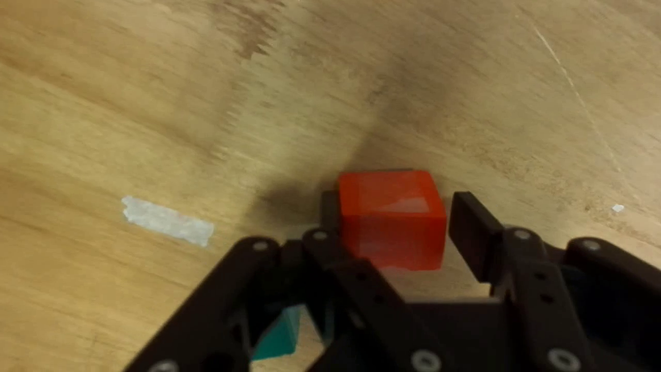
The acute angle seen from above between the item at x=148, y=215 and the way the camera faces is 66 deg.
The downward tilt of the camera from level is 73 deg.
